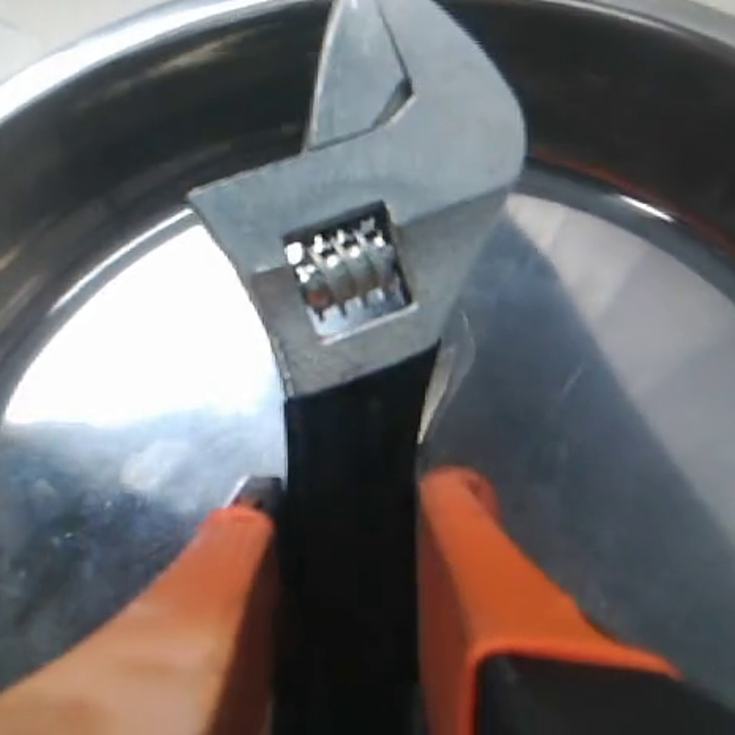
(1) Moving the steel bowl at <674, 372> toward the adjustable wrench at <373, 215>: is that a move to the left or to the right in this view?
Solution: left
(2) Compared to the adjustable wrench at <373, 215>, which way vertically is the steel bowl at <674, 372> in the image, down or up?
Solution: down
